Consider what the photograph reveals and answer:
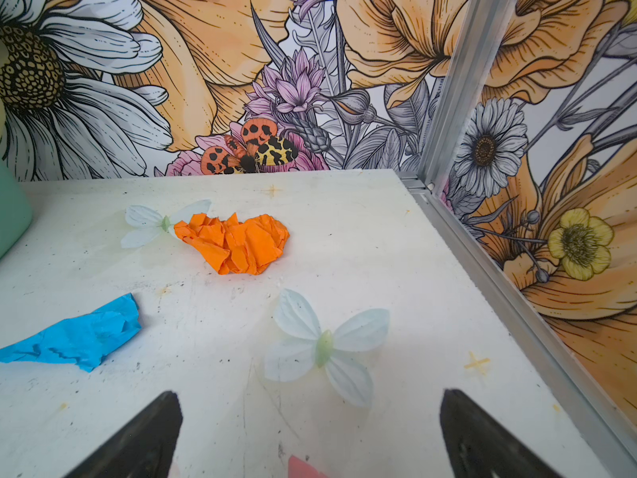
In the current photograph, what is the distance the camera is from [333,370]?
0.669 ft

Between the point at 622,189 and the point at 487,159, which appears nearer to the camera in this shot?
the point at 622,189

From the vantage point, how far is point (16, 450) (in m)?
0.15

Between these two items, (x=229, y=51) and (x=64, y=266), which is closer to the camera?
(x=64, y=266)

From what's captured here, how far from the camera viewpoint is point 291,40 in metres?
0.35

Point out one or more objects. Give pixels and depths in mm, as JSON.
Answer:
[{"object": "blue scrap", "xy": [72, 339], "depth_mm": 201}, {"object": "orange scrap", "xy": [233, 243], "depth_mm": 284}]

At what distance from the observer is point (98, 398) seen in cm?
17.9

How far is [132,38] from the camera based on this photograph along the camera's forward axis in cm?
32.0

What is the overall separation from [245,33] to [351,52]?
0.451 ft

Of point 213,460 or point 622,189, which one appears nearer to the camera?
point 213,460

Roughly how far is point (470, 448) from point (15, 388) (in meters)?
0.29

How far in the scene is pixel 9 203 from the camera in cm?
27.6

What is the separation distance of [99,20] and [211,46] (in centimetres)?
11.8

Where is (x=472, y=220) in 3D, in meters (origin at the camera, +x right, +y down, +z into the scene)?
(0.233, -0.024, 0.413)

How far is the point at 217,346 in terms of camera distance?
21.2 cm

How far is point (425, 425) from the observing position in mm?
180

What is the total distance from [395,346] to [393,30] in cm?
36.7

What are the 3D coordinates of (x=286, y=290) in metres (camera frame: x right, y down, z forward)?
(-0.032, 0.048, 0.258)
